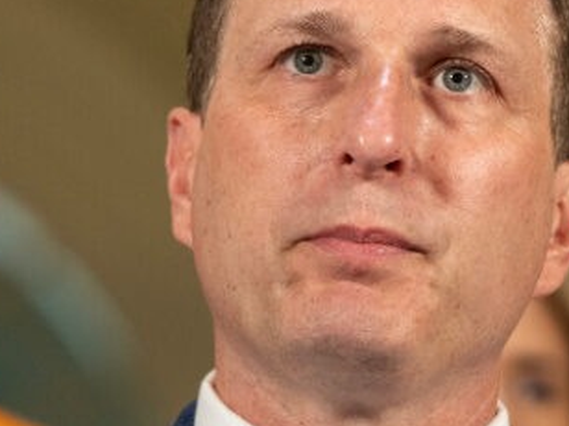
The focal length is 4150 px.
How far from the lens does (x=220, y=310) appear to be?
363 centimetres

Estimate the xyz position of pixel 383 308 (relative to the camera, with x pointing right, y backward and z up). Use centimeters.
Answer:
(8, -349, -8)

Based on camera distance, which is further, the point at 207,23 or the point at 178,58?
the point at 178,58

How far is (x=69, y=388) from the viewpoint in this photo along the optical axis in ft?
26.0

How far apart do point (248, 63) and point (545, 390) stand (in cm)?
265

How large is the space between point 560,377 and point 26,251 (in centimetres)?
214

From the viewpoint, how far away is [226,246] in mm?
3608

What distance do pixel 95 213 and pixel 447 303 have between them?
5028mm

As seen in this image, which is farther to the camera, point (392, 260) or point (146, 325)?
point (146, 325)

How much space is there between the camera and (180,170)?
392 cm

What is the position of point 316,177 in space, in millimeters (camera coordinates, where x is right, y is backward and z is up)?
(28, -3545, 30)

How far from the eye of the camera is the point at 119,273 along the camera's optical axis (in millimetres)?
8613

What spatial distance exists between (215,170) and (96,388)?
4539mm

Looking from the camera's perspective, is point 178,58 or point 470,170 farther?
point 178,58

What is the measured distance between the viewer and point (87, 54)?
8.96m

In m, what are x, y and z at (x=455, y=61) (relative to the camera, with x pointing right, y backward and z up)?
(0.15, -3.69, 0.13)

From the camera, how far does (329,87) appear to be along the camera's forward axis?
364 cm

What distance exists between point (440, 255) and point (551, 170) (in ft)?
0.94

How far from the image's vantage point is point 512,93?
3.74 meters

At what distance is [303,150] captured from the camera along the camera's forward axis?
359 centimetres

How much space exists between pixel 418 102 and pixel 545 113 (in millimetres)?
234
